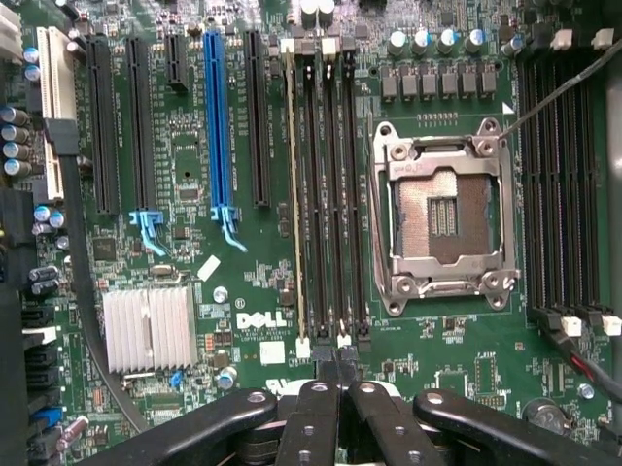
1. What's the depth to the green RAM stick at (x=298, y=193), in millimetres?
The estimated depth of the green RAM stick at (x=298, y=193) from the camera is 204 mm.
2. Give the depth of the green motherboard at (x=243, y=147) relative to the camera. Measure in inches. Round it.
The camera is separated from the green motherboard at (x=243, y=147) by 8 in.
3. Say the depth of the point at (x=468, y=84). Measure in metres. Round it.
The depth of the point at (x=468, y=84) is 0.20 m.
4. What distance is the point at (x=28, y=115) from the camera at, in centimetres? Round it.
The point at (x=28, y=115) is at a depth of 20 cm.
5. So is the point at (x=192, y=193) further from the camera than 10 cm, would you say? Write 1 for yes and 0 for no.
1
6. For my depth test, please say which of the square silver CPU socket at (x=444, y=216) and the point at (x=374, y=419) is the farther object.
Between the square silver CPU socket at (x=444, y=216) and the point at (x=374, y=419), the greater distance from the camera belongs to the square silver CPU socket at (x=444, y=216).
